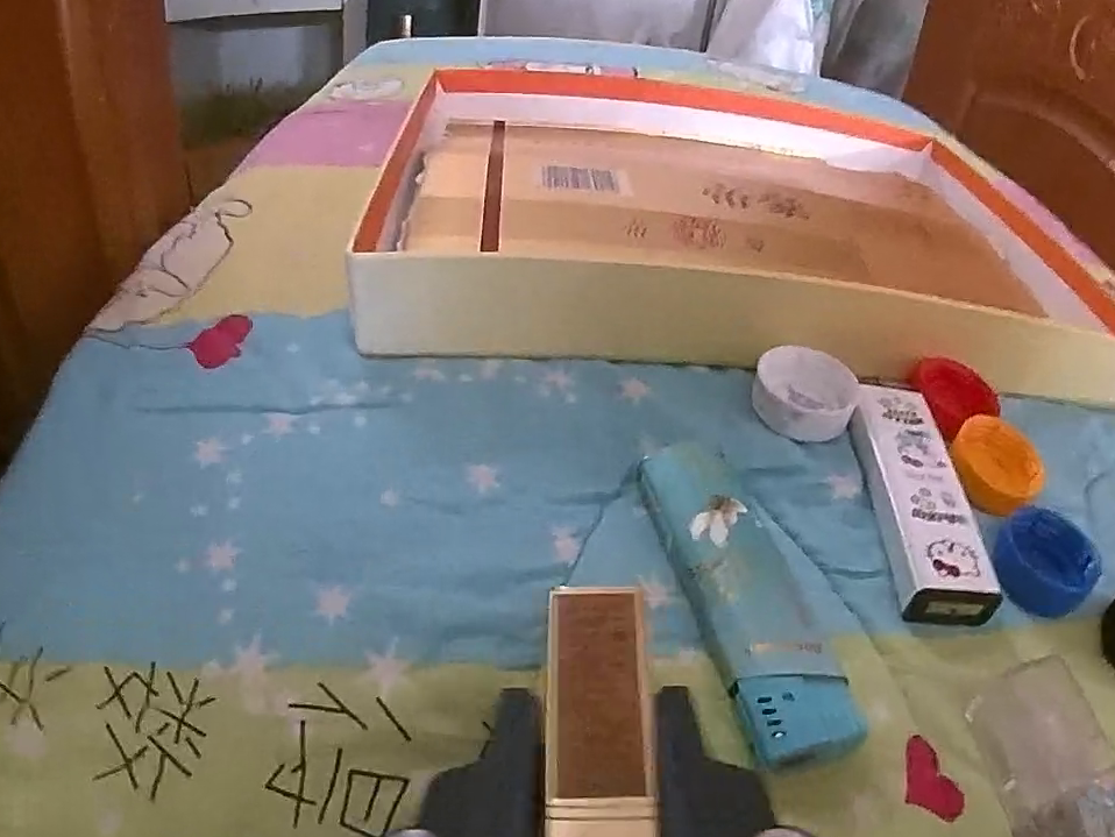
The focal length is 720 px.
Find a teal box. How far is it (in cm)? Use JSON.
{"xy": [747, 609], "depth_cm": 14.1}
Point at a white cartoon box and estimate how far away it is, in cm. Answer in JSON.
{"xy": [922, 516], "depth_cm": 16.5}
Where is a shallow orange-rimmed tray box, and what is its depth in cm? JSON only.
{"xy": [724, 324], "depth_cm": 19.9}
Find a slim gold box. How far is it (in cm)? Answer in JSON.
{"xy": [596, 760], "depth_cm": 10.7}
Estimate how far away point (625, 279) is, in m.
0.185
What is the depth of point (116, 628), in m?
0.124
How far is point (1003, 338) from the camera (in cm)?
20.7
